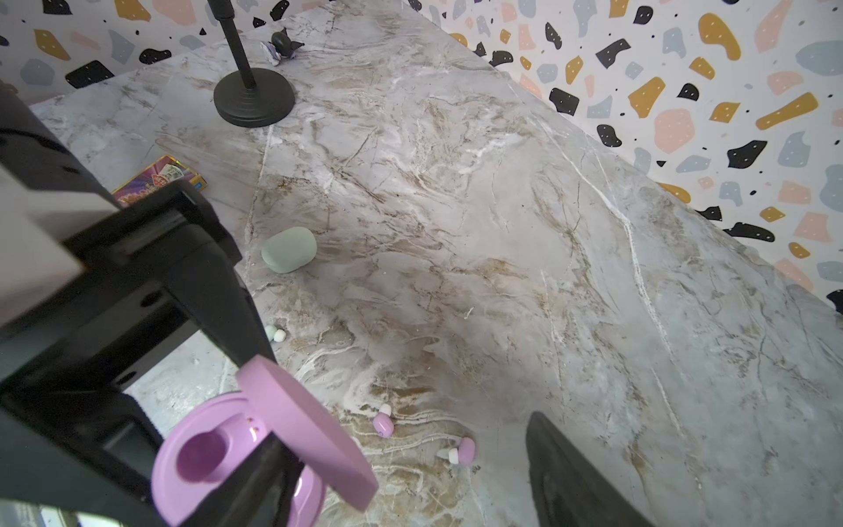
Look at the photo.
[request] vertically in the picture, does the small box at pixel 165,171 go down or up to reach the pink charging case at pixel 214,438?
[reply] Down
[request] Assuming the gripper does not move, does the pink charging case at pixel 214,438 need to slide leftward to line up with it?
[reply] No
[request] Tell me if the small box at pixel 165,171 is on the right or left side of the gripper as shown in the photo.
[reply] Left
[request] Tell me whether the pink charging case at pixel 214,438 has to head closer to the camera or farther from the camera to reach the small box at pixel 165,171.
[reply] Farther
